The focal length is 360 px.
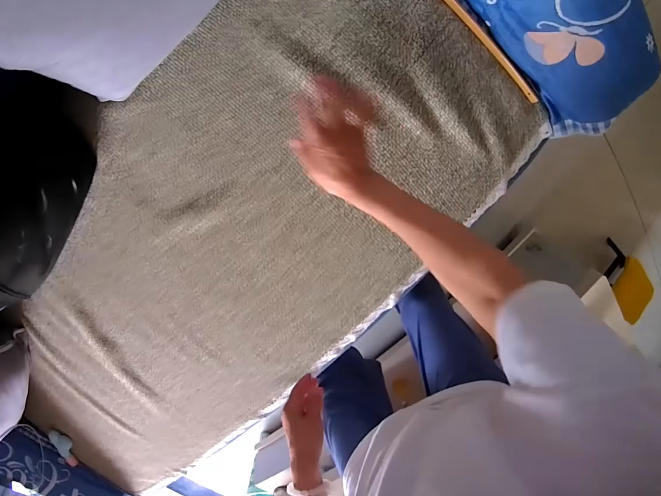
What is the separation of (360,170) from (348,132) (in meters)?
0.056

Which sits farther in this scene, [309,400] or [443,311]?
[443,311]

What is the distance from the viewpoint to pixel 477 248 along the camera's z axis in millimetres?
348

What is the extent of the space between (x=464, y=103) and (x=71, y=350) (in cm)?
94.2

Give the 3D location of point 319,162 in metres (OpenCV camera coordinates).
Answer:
(-0.015, -0.108, 0.448)

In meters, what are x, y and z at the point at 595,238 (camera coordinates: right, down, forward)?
(1.067, -0.009, 1.163)

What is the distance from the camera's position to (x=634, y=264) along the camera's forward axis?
3.060 ft

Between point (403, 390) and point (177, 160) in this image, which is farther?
point (403, 390)

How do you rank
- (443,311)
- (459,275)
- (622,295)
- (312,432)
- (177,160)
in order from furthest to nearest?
(622,295) > (443,311) > (177,160) > (312,432) > (459,275)

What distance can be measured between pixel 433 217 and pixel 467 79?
25.2 cm

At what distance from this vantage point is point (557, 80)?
41.8cm

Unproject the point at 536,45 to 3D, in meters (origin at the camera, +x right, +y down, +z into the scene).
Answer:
(0.290, -0.280, 0.384)

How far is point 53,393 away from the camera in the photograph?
2.322 ft

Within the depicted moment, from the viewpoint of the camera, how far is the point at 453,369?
551mm

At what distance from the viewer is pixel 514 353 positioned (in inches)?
10.13

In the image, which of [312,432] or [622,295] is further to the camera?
[622,295]

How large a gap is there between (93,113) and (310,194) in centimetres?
39.4

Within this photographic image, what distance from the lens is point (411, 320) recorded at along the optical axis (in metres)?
0.665

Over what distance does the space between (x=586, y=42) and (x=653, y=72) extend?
0.166 m

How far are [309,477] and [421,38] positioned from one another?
632 millimetres

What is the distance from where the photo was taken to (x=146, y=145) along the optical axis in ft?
1.645

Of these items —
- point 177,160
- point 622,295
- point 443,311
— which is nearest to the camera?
point 177,160

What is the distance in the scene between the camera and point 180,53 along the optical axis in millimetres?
450
